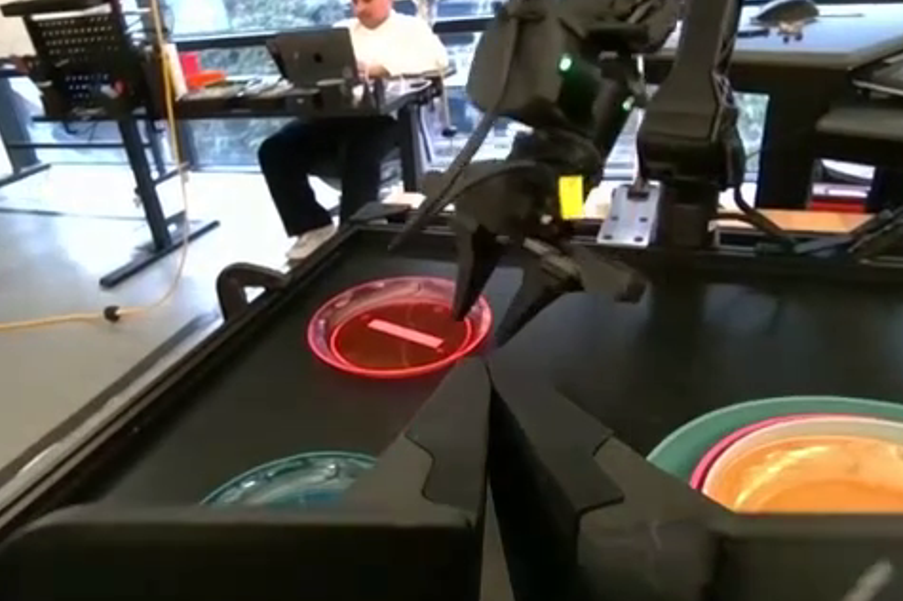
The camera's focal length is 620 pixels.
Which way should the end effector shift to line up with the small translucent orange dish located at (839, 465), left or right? right
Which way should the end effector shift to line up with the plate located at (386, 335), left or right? left
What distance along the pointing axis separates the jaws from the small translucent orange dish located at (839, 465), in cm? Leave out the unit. 16.6
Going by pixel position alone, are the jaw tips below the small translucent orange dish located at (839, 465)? no
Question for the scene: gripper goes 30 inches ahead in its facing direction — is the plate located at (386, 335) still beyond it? no
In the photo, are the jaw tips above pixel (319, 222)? no
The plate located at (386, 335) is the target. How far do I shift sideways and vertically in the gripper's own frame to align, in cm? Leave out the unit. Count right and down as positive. (-4.4, 17.8)
